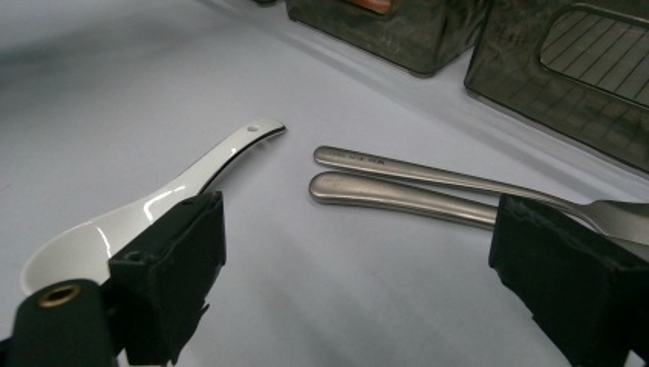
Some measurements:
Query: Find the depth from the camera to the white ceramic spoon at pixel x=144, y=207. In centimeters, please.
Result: 14.9
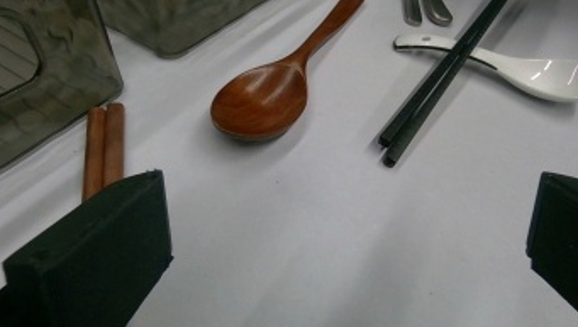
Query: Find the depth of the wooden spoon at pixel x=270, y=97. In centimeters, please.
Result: 18.6
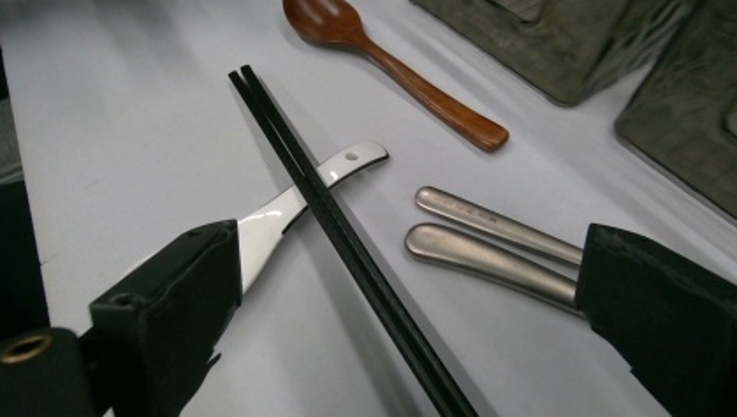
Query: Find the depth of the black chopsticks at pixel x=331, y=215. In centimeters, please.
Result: 16.8
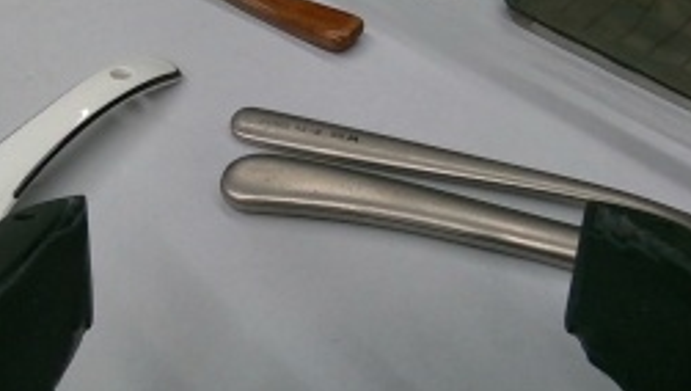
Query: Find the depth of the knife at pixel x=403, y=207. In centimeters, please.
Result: 15.5
